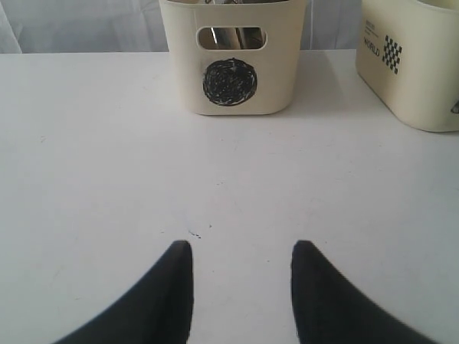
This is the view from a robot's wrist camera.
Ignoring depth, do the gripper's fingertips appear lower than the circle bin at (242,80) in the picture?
yes
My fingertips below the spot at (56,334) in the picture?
no
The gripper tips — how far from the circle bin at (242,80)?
14 inches
